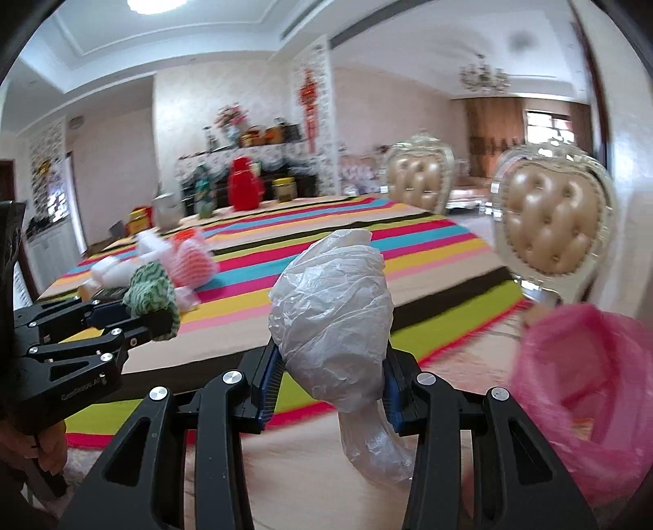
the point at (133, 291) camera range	14.8 centimetres
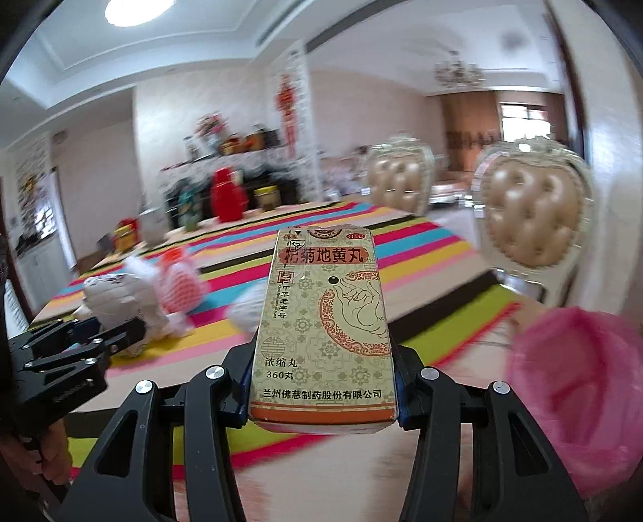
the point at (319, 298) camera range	10.2 centimetres
